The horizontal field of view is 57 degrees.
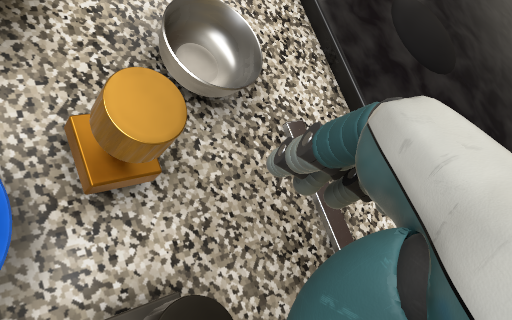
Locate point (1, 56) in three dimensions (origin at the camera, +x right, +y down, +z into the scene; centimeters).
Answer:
(-17.3, -7.0, 31.9)

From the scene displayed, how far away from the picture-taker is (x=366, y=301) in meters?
0.10

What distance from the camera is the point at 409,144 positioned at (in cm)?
11.3

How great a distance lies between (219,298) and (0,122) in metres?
0.19

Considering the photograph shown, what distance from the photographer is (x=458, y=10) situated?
27.42 inches

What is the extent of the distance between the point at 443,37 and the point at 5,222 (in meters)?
0.58

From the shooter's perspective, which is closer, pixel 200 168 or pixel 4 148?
pixel 4 148

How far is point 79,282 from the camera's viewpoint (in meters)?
0.29

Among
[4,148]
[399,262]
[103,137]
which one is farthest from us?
[4,148]

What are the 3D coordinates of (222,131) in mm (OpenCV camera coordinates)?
(-28, -24, 396)

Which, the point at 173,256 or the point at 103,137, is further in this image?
the point at 173,256

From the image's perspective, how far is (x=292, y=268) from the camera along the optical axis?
0.38m

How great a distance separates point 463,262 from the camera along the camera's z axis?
81 mm

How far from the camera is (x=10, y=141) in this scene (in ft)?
0.98

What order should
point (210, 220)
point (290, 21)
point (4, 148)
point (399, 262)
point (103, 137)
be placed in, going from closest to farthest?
point (399, 262), point (103, 137), point (4, 148), point (210, 220), point (290, 21)

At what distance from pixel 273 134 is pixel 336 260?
323 mm

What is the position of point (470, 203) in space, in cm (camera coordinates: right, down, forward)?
(4.1, 0.8, 8.9)

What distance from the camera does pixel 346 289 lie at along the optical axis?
0.323ft

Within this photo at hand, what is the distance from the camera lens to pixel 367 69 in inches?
20.08

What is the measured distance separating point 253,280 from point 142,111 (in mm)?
162

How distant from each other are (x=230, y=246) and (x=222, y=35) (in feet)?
0.61

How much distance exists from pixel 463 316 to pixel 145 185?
286 millimetres

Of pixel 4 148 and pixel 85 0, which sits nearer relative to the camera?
pixel 4 148
